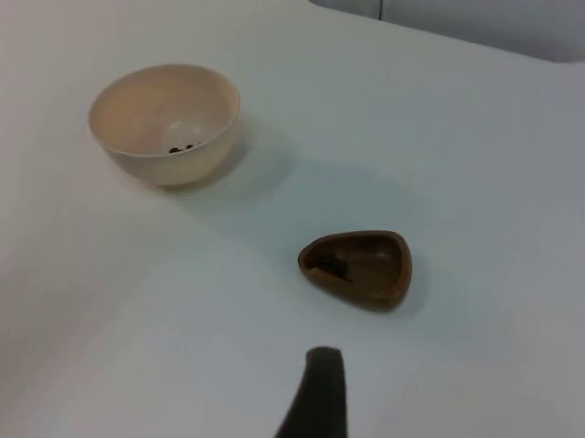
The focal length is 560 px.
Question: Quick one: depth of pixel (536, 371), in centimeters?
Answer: 41.5

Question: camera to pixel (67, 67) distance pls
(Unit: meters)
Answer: 0.722

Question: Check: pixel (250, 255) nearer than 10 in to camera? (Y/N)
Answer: N

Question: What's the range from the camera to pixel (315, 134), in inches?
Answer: 24.1

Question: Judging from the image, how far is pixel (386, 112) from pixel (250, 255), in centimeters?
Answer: 25.1

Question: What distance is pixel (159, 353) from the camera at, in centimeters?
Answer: 43.9

